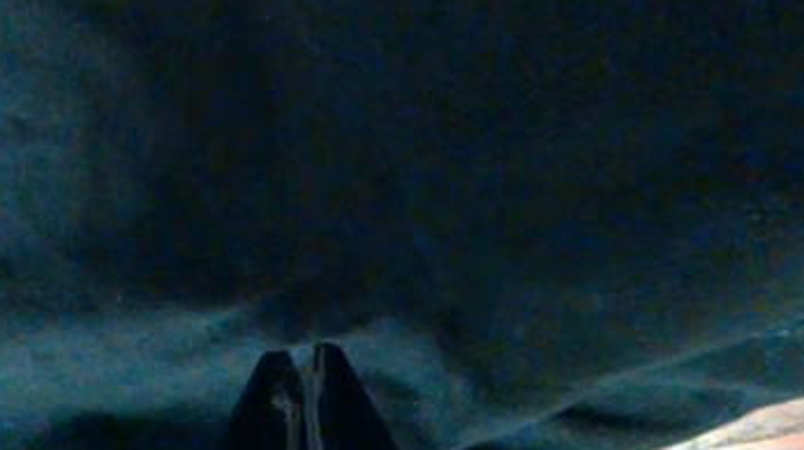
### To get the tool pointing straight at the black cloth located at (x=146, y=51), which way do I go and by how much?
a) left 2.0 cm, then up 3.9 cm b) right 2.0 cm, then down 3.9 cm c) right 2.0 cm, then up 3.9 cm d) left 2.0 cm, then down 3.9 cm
a)

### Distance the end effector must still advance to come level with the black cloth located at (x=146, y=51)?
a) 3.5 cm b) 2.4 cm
b)

